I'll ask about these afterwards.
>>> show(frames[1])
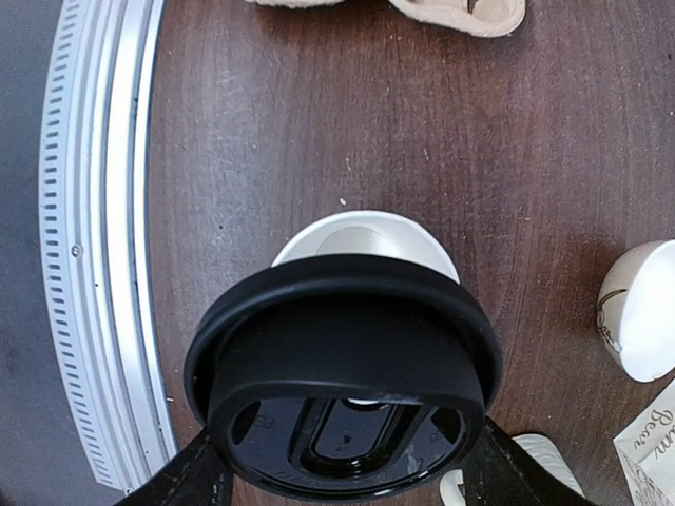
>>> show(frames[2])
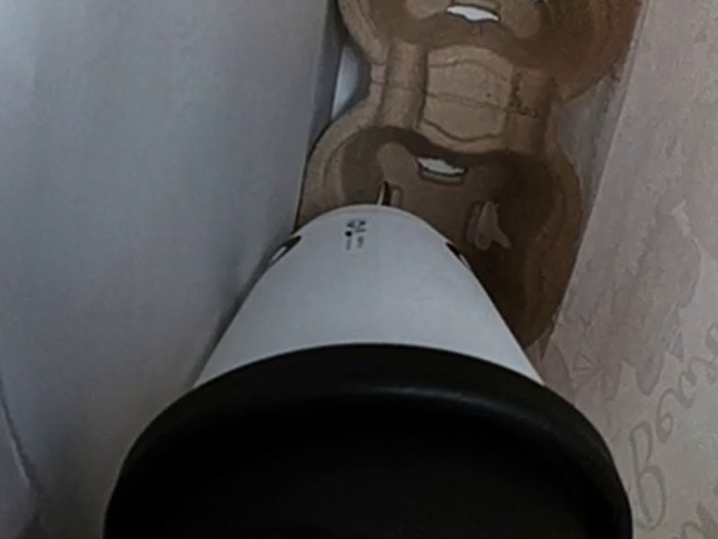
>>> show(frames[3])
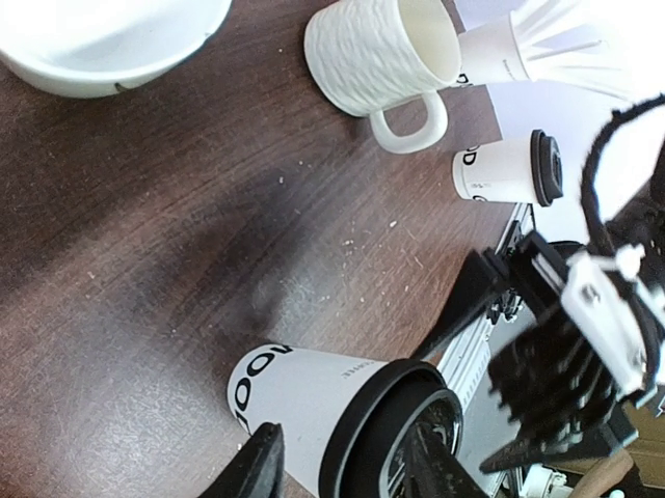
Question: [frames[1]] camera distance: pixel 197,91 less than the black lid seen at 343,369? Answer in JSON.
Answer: {"value": false}

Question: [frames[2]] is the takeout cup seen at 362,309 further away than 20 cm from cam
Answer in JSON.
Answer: {"value": false}

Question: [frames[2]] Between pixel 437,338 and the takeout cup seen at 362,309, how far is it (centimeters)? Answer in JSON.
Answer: {"value_cm": 1.5}

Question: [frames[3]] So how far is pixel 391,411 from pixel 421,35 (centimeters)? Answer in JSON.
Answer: {"value_cm": 27.9}

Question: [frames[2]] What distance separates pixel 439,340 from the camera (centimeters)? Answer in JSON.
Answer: {"value_cm": 9.2}

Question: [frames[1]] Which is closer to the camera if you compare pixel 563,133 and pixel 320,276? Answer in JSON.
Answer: {"value": "pixel 320,276"}

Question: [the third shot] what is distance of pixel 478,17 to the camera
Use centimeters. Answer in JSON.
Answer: {"value_cm": 44.5}

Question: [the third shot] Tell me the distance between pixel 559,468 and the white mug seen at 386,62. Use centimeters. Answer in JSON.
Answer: {"value_cm": 117.6}

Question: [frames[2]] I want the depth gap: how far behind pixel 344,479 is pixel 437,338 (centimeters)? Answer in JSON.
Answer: {"value_cm": 2.3}

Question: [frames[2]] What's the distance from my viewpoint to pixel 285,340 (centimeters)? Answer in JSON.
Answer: {"value_cm": 9.5}

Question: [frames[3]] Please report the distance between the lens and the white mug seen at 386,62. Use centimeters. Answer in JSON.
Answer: {"value_cm": 20.2}

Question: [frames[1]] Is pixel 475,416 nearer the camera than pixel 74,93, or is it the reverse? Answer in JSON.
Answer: {"value": "pixel 475,416"}

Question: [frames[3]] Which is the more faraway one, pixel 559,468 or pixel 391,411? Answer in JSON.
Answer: {"value": "pixel 559,468"}

